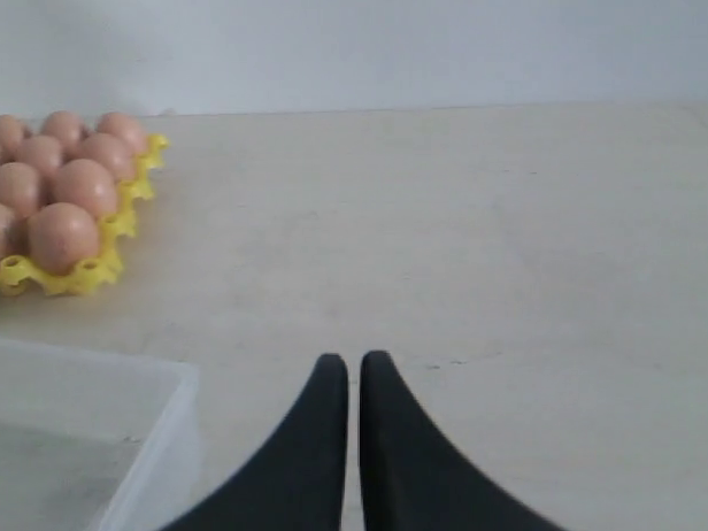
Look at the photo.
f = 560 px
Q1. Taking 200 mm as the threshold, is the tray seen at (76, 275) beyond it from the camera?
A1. yes

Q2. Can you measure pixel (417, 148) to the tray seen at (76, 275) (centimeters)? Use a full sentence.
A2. The distance separating pixel (417, 148) and the tray seen at (76, 275) is roughly 34.6 cm.

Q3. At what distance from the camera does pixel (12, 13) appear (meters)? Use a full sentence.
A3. The z-distance from the camera to pixel (12, 13) is 0.598 m.

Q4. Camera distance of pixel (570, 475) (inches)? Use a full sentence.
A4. The z-distance from the camera to pixel (570, 475) is 11.5 in.

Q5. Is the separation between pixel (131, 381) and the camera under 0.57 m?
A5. yes

